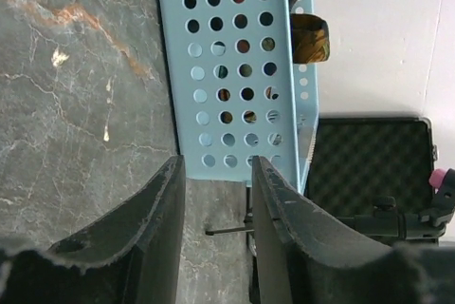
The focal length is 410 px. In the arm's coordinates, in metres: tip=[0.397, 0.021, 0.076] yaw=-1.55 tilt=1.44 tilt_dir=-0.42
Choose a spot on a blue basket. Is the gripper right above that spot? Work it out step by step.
Blue basket: pixel (243, 94)
Where the gripper would land: (59, 173)
Error right in the picture ≈ 0.101 m
Error up in the picture ≈ 0.056 m
Picture right, in the arm's axes = (cos(yaw), sin(yaw)) = (cos(-1.55), sin(-1.55)) = (0.021, -1.000)
Picture up, in the arm's axes = (-sin(yaw), cos(yaw)) = (1.000, 0.021)
Move = error right × picture right + error up × picture up = 0.101 × (0.021, -1.000) + 0.056 × (1.000, 0.021) = (0.058, -0.100) m
New position = tip + move = (0.397, 0.021) + (0.058, -0.100) = (0.455, -0.079) m
Length of the move = √(0.058² + (-0.100)²) = 0.116 m
Lined up (within 0.02 m)? 0.116 ≥ 0.02, so no
